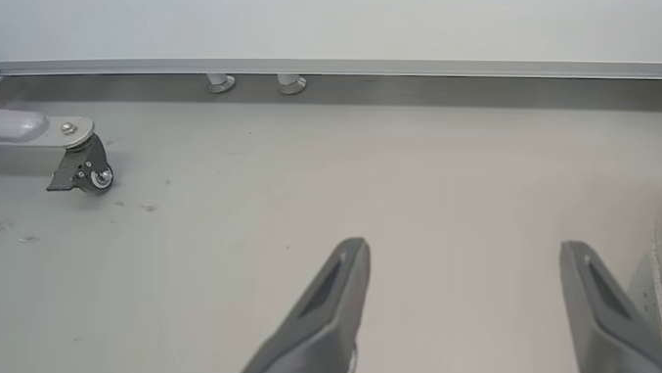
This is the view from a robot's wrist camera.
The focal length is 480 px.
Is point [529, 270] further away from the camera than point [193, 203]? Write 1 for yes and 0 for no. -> 0
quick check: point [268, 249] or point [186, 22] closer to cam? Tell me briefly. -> It's point [268, 249].
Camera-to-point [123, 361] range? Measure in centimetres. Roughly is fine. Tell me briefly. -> 47 cm.
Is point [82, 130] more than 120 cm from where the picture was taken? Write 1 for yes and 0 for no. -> 0
